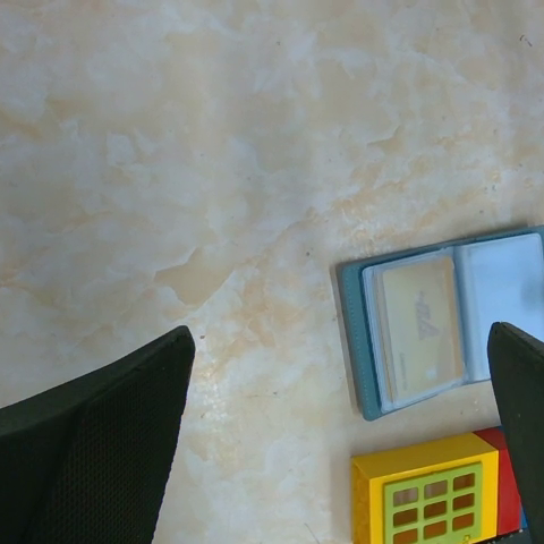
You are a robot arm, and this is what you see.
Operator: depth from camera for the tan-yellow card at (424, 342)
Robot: 32.4 cm
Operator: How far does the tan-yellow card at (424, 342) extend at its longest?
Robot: 8.6 cm
